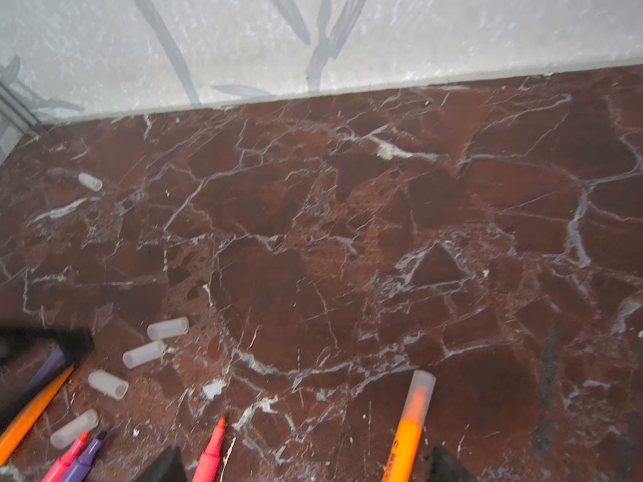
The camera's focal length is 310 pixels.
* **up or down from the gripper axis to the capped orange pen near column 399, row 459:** Down.
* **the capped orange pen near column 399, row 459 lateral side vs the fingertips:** Right.
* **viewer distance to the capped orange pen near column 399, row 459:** 21.1 centimeters.
